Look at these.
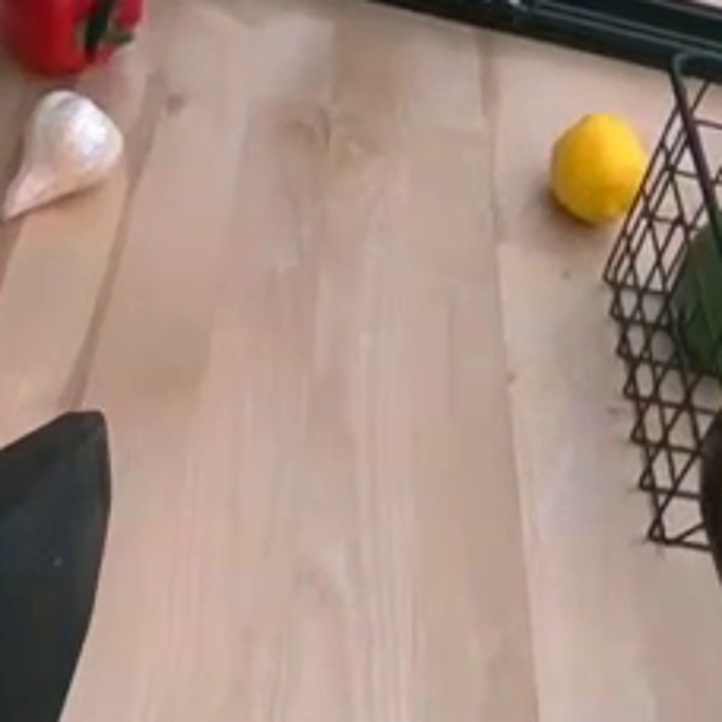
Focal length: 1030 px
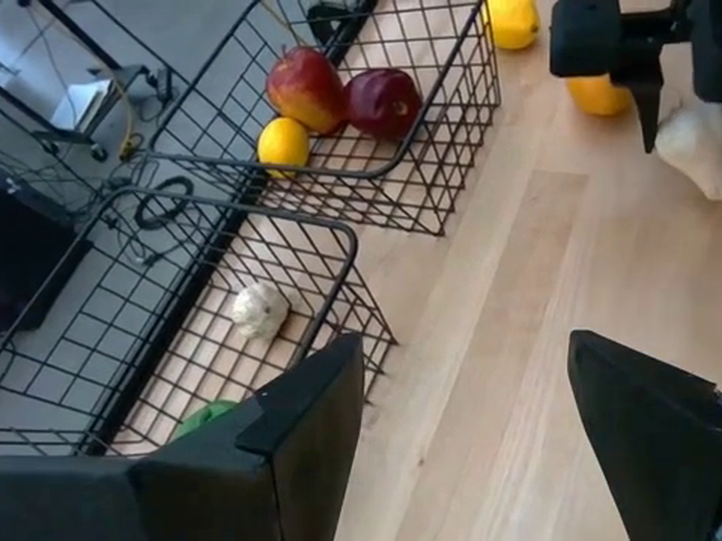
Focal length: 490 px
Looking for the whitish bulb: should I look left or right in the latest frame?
right
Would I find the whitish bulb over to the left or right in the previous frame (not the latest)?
left
